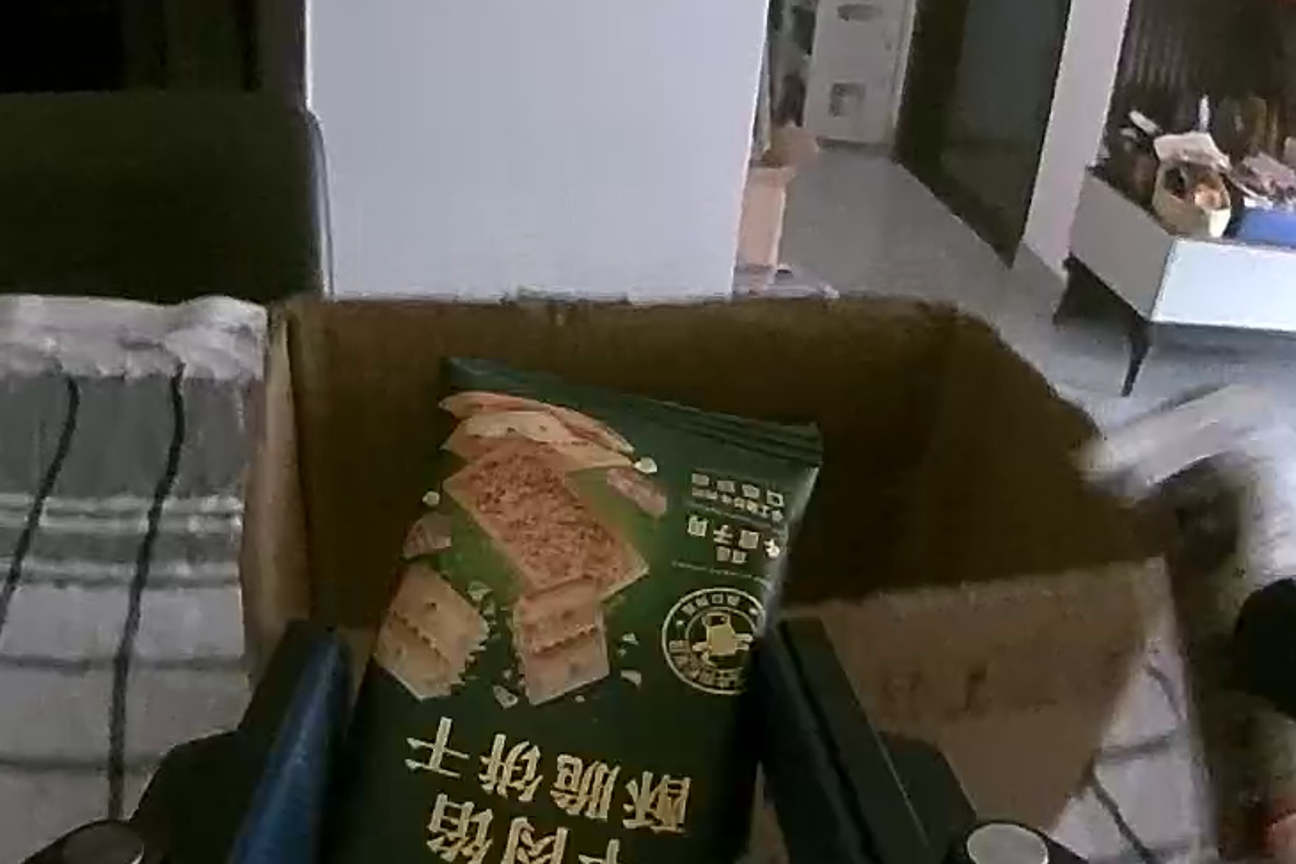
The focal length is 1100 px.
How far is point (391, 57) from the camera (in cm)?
133.5
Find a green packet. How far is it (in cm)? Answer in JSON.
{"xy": [540, 816], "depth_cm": 10.2}
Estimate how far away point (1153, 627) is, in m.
0.245
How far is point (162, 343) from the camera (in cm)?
60.4
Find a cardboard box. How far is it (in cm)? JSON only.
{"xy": [984, 591], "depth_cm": 22.6}
